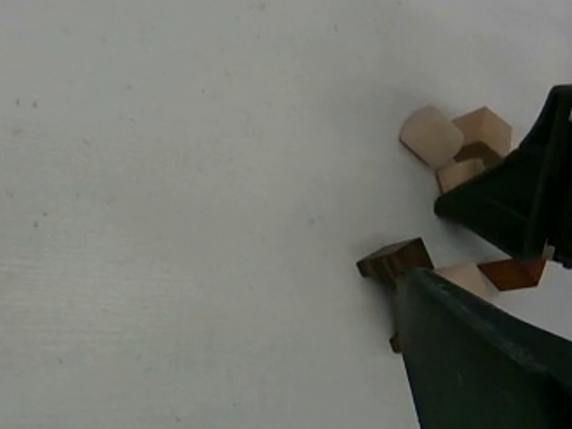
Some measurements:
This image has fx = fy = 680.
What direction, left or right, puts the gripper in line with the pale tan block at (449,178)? right
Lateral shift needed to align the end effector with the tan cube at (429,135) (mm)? right: 143 millimeters
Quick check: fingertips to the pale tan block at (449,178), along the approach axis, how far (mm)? around 230 millimeters
